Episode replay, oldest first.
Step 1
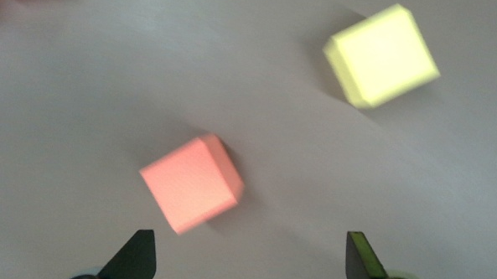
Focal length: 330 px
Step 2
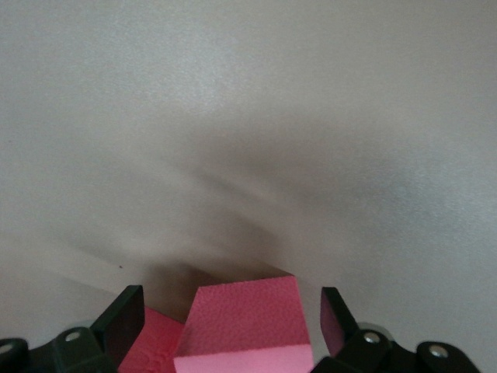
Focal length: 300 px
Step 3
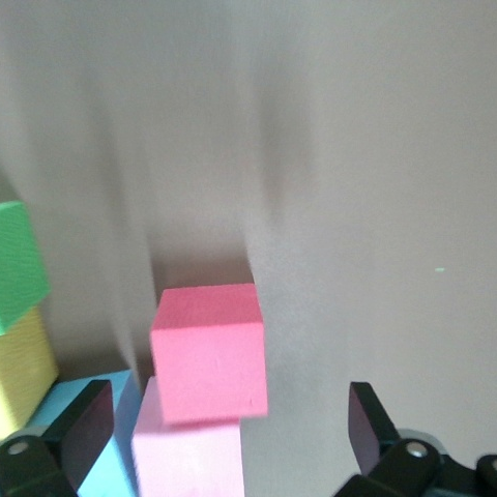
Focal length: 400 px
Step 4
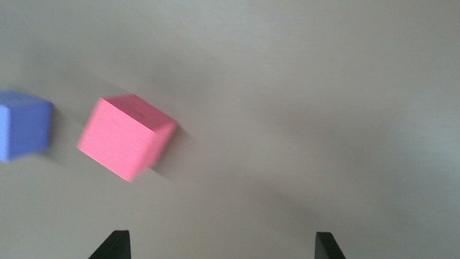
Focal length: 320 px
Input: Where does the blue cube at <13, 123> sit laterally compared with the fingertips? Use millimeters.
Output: left: 231 millimeters
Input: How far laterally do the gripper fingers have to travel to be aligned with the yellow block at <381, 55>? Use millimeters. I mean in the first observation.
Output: right: 100 millimeters
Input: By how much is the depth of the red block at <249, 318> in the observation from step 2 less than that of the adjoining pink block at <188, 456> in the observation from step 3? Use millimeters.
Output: 67 millimeters
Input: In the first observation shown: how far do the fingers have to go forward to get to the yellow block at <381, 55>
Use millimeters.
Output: 111 millimeters
